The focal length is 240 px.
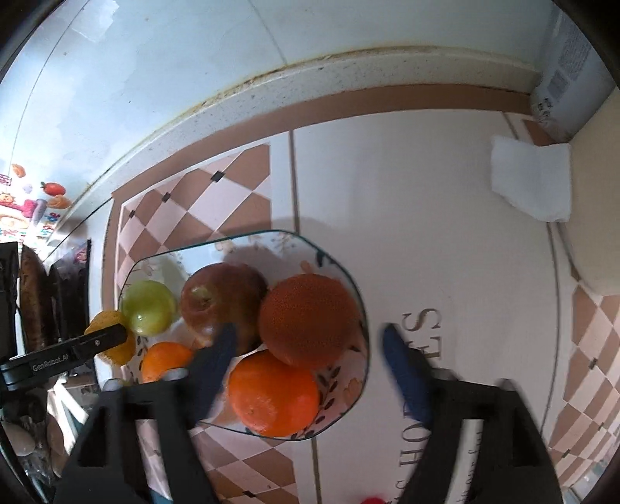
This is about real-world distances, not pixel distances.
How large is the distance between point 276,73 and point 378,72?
0.096m

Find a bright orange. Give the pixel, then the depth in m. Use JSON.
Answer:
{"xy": [272, 394], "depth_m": 0.123}

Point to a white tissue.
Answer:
[531, 185]

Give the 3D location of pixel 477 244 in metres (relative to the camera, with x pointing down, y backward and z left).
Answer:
(-0.014, -0.149, -0.128)

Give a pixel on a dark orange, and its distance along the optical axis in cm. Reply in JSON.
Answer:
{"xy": [308, 319], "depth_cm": 9.9}

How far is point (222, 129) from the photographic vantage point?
23.2cm

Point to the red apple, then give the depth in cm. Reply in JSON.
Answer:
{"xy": [221, 302], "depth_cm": 13.4}

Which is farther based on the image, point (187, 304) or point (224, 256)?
point (224, 256)

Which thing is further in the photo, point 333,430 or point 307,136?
point 307,136

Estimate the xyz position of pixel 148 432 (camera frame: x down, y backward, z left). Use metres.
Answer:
(0.248, -0.225, 0.234)

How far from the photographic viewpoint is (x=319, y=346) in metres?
0.099

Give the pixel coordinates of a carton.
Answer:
(569, 65)

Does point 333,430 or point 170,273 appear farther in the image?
point 170,273

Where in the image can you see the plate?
(247, 233)

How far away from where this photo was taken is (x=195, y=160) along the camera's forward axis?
24.2cm

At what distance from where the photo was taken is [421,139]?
0.558 feet

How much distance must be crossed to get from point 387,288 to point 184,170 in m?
0.257

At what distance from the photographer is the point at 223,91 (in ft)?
0.617

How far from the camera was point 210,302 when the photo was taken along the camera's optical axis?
13.4 centimetres

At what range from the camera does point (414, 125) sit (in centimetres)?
17.3

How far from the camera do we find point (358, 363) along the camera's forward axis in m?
0.141

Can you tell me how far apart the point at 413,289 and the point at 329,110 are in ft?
0.587

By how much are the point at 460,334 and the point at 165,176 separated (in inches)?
14.17
